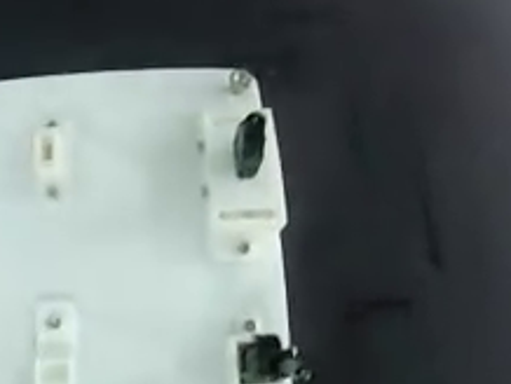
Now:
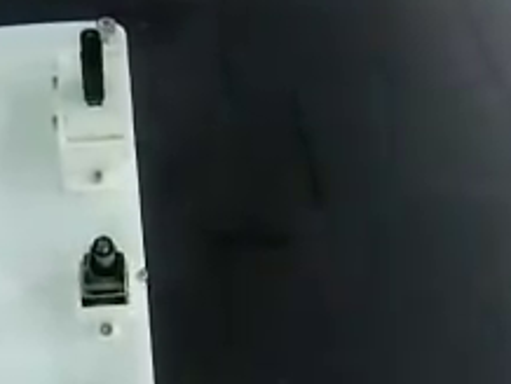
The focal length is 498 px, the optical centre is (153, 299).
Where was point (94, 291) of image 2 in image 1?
[251, 371]
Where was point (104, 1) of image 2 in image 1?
[228, 45]
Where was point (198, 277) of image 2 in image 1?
[333, 345]
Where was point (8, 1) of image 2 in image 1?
[126, 40]
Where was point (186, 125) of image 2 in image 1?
[320, 188]
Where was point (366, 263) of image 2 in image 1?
[476, 326]
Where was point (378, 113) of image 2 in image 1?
[489, 171]
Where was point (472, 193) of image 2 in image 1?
out of view
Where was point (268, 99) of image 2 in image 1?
[393, 160]
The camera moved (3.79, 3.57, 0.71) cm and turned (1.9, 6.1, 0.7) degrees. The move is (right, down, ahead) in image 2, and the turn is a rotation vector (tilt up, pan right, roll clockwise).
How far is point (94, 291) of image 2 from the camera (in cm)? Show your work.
In image 1: (251, 371)
Lens distortion: small
Without the rotation = (251, 371) rotated by (-1.9, -6.1, -0.7) degrees = (198, 386)
Disparity in x = 198 − 94 = 104 px
Pixels from centre = 198 − 153 = 45 px
Depth = (focal length × move right − pixels from centre × move ahead) ÷ disparity = (498 × 3.79 − 45 × 0.71) ÷ 104 = (1887.42 − 31.95) ÷ 104 = 1855.47 ÷ 104 = 17.8 cm
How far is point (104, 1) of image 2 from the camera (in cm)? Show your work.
In image 1: (228, 45)
Lens distortion: too large to triangulate
Depth by eye ≈ 22.8 cm
